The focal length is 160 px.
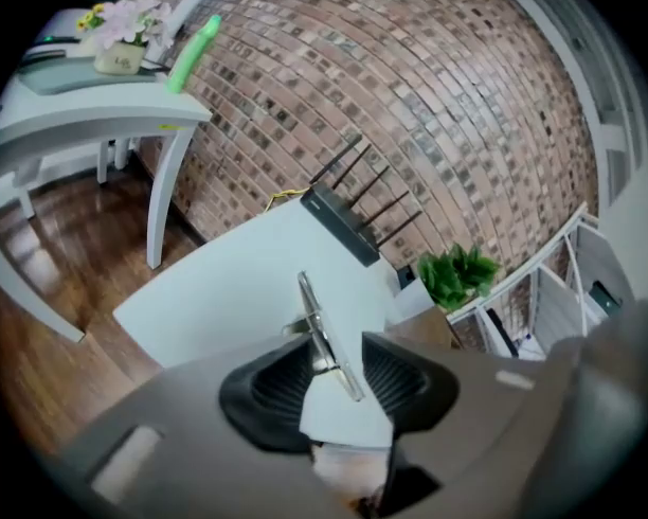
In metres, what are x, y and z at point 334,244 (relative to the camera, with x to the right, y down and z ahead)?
(0.021, -0.033, 0.337)

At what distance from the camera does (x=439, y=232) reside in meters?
0.540

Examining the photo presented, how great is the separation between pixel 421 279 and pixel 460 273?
10.1 cm

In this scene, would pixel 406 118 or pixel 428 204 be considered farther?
pixel 428 204

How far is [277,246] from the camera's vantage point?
0.202 meters

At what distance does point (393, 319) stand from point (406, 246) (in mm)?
353

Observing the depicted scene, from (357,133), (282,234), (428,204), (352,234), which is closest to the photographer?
(282,234)

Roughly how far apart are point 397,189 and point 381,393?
581 millimetres

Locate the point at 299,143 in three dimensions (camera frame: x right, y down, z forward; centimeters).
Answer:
(-8.8, -40.1, 47.6)

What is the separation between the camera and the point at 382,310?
1.087ft

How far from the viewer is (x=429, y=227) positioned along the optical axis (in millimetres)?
540

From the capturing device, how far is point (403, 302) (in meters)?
0.410

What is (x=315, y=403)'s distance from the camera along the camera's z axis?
11.6 centimetres

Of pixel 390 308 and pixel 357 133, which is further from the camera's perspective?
pixel 357 133

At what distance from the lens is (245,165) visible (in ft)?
1.763

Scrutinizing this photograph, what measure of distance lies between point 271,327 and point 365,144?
1.870 feet

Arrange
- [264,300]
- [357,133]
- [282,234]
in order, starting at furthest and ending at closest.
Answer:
[357,133] → [282,234] → [264,300]

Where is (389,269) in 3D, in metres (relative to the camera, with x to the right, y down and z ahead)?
(0.249, 0.039, 0.584)

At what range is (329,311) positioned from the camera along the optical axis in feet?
0.664

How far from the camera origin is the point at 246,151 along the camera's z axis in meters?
0.510

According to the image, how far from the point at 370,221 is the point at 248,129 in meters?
0.569

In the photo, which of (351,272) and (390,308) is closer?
(351,272)

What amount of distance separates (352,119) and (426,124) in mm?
249
